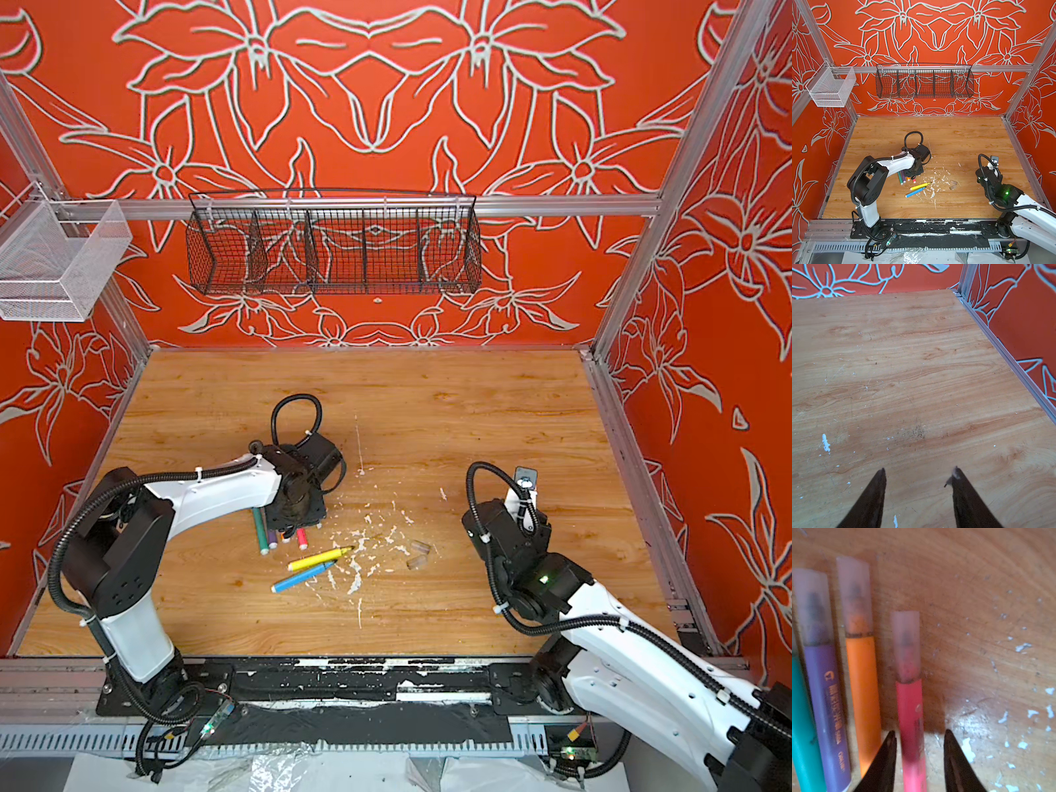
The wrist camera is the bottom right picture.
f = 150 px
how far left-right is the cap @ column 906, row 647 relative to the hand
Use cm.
Left 0.5 centimetres
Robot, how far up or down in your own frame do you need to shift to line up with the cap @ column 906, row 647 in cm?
Up 5.4 centimetres
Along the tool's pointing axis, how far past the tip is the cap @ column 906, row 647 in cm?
1.2 centimetres
